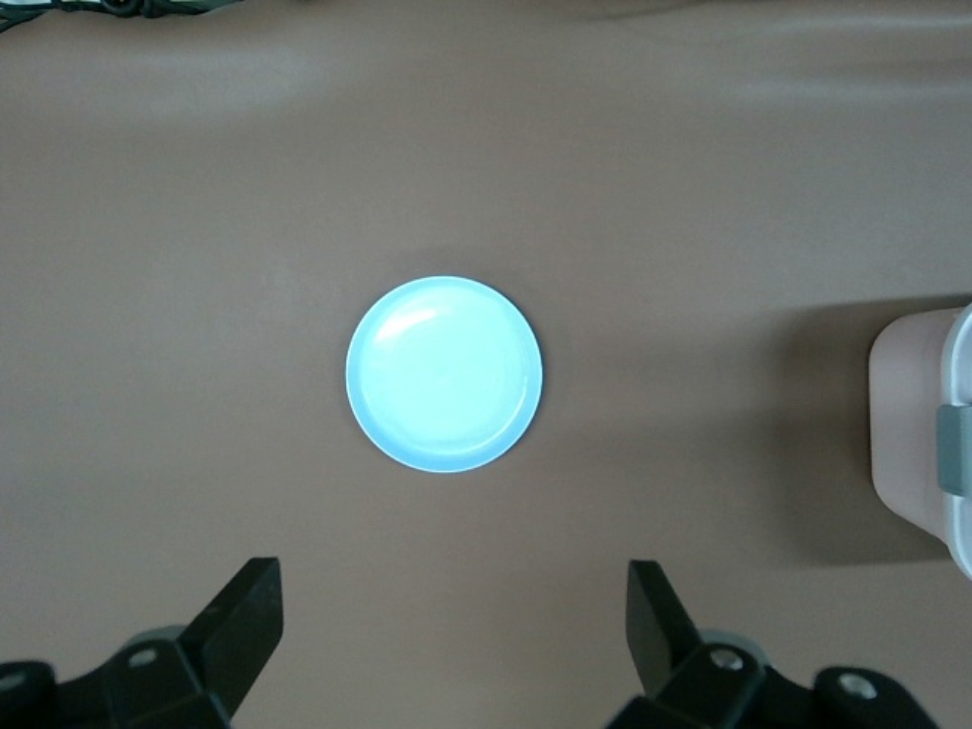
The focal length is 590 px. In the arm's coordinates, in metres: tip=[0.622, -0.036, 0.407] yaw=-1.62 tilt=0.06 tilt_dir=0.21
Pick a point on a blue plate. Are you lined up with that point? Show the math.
Blue plate: pixel (444, 356)
Going straight down, the gripper lands at: (487, 422)
Gap right in the picture ~ -0.039 m
Gap up in the picture ~ 0.064 m
Picture right, in the arm's axes = (cos(yaw), sin(yaw)) = (cos(-1.62), sin(-1.62)) = (-0.049, -0.999)
Picture up, in the arm's axes = (-sin(yaw), cos(yaw)) = (0.999, -0.049)
Move = gap right * picture right + gap up * picture up = -0.039 * (-0.049, -0.999) + 0.064 * (0.999, -0.049) = (0.066, 0.036) m
Goal = tip + move = (0.622, -0.036) + (0.066, 0.036) = (0.688, 0.000) m
Length of the move = sqrt(0.066**2 + 0.036**2) = 0.075 m
Lined up (within 0.02 m)? 0.075 >= 0.02, so no
